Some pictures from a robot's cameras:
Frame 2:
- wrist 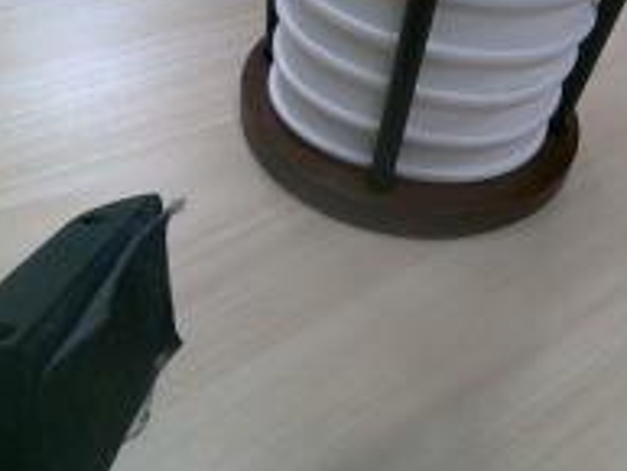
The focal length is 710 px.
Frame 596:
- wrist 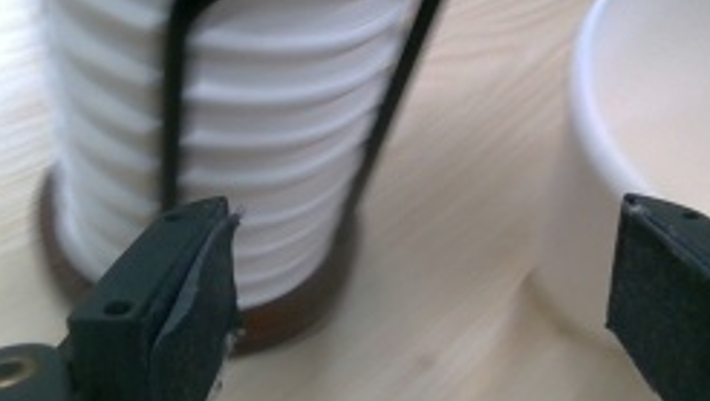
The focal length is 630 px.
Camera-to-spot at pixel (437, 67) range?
12.8in

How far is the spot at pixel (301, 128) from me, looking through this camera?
5.5in

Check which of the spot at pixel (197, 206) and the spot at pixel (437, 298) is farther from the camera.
the spot at pixel (437, 298)

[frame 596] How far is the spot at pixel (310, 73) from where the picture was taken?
5.1in

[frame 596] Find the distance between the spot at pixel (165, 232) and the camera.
3.5in

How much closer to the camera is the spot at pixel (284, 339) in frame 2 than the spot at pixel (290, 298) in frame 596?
1.1in

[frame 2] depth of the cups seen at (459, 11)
5.9in

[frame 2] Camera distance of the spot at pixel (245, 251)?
7.2in

